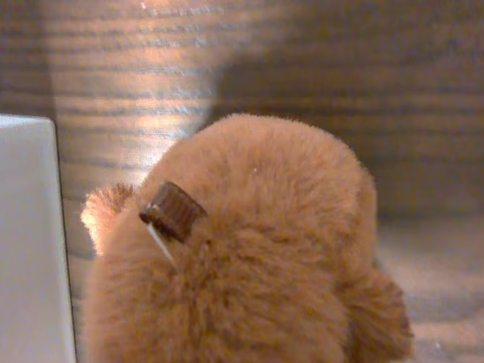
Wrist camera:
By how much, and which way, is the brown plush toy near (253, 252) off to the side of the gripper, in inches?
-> Right 0.2 in.
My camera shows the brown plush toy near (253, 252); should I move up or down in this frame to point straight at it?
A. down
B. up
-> B
